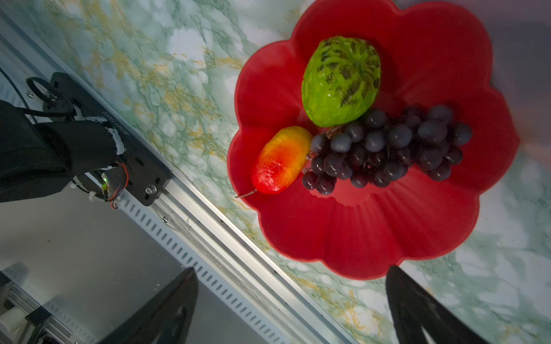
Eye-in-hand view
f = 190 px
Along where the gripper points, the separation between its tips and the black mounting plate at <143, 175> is 0.18 m.
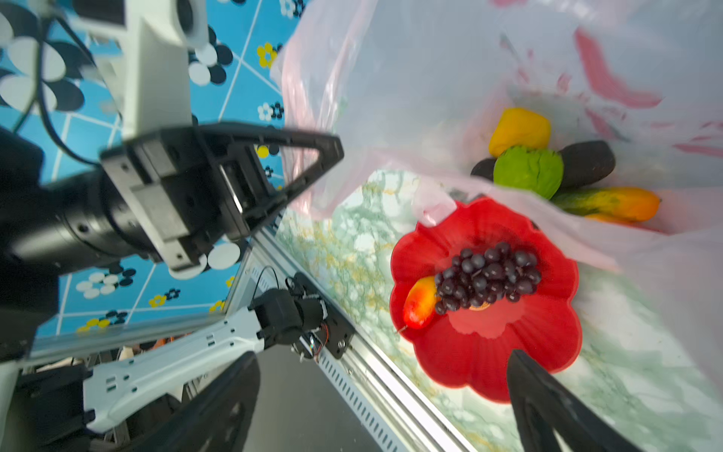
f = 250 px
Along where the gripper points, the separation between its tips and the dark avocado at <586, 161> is 0.23 m.
